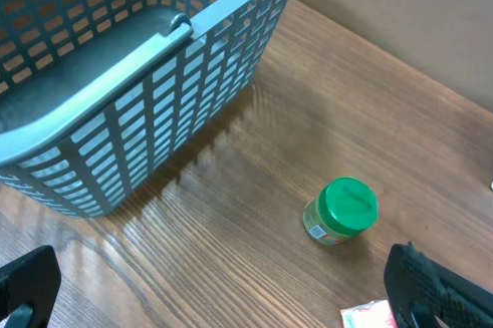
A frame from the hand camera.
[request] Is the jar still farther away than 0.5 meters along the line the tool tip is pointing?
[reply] No.
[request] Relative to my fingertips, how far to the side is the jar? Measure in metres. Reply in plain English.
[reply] Lining my fingers up with the jar takes a sideways move of 0.136 meters right.
